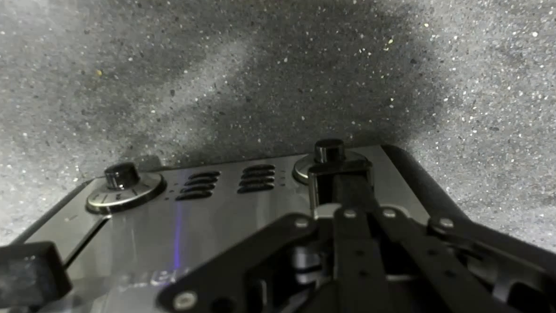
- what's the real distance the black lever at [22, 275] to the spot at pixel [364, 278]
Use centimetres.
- The distance is about 12.9 cm.
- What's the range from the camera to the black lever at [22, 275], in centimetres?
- Depth: 13.3 cm.
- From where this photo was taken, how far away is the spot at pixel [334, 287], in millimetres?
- Around 90 mm.
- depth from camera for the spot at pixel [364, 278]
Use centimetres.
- I'd say 8.6 cm.
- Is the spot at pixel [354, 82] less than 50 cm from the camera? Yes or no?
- Yes
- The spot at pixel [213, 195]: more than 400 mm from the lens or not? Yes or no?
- No
